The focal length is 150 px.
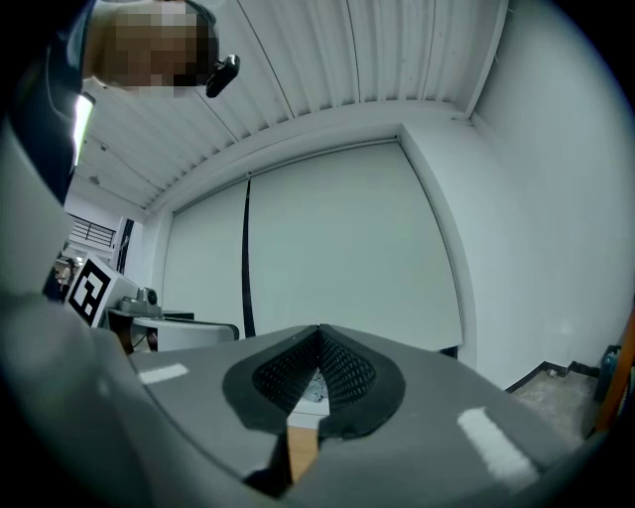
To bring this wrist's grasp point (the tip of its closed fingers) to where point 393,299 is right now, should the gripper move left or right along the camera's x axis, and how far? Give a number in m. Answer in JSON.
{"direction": "right", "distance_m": 0.512}

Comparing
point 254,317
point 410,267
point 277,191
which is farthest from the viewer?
point 277,191

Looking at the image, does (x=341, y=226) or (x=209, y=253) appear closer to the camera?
(x=341, y=226)

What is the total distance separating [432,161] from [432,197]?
0.301 metres

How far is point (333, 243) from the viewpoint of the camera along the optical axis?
115.1 cm

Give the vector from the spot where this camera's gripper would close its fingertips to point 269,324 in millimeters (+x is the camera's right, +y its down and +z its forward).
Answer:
(-427, 590, 1062)

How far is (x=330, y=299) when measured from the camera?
1.068 metres

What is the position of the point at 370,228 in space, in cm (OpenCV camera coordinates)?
(38.5, -16.3, 109.8)

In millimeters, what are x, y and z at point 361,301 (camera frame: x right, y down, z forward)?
(294, 360, 1003)

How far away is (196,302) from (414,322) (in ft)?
6.883

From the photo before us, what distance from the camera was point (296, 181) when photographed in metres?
1.385

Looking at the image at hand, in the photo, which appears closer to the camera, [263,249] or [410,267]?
[410,267]

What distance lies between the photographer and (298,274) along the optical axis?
1.178 meters

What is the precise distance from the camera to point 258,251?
4.343 feet

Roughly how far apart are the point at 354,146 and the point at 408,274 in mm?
1296

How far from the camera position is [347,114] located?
117.5 cm

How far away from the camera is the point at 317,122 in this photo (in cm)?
121.8

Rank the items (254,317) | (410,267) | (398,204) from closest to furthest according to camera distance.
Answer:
(410,267)
(398,204)
(254,317)

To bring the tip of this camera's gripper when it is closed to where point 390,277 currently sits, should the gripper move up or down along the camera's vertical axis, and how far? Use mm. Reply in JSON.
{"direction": "down", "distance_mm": 137}

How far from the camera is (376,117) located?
3.674 ft

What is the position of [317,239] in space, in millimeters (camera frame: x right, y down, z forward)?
(-24, -85, 1194)

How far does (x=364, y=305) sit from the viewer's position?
3.250 feet

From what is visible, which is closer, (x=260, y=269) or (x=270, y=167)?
(x=260, y=269)

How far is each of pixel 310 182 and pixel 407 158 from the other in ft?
3.154

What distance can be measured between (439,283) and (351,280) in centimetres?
62.9

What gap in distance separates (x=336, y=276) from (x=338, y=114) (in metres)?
1.563

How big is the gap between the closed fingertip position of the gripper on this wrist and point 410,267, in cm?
106.7
